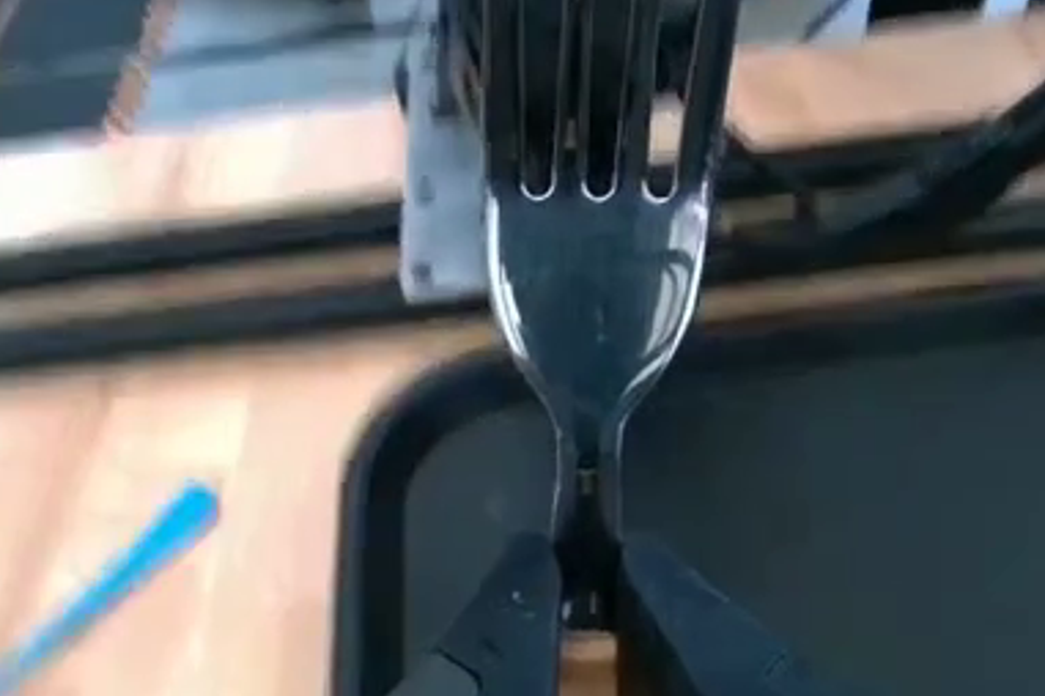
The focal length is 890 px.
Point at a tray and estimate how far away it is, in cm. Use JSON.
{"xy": [1024, 491], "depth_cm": 30.4}
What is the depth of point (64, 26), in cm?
219.6
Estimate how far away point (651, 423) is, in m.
0.34
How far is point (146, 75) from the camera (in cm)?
200.0
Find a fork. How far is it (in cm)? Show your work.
Location: (596, 239)
Opposite edges: (488, 276), (696, 280)
Span in pixels = √((696 − 488)² + (280 − 276)²) = 208 px
Real span ≈ 2.4 cm
Depth = focal length × real span / span in pixels = 890 × 2.4 / 208 = 10.3 cm
